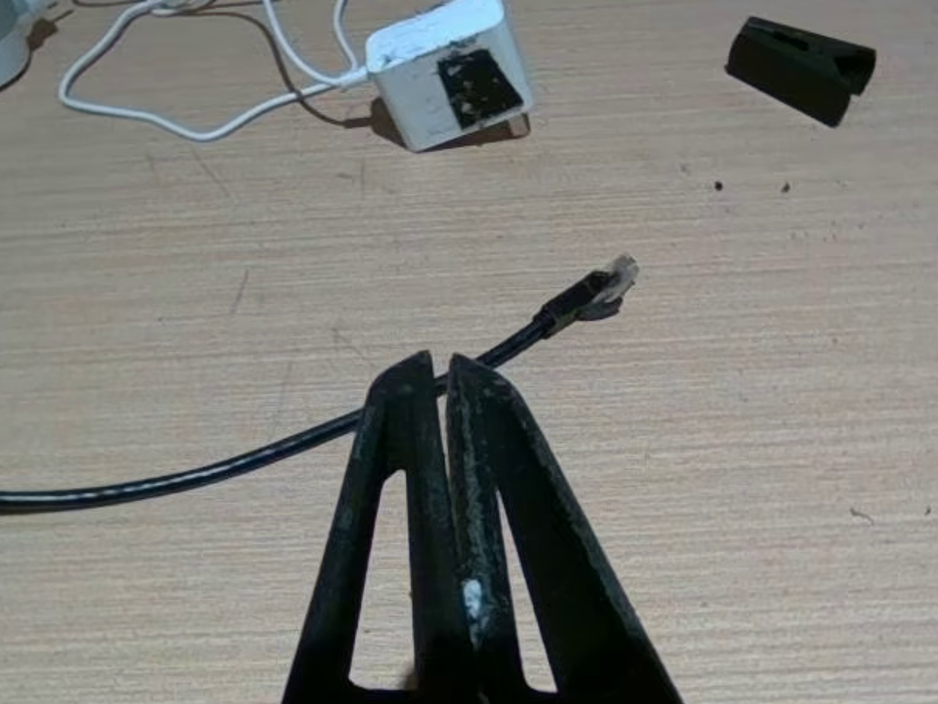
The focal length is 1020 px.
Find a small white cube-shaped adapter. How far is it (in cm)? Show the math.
Location: (445, 64)
Edges: (381, 95), (516, 45)
Apparent span = sqrt((516 - 381)**2 + (95 - 45)**2) = 144 px
True span ~ 5.8 cm
Distance from the camera = focal length * true span / apparent span = 1020 * 5.8 / 144 = 41.1 cm
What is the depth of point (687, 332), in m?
0.367
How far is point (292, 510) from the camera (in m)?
0.330
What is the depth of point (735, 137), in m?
0.425
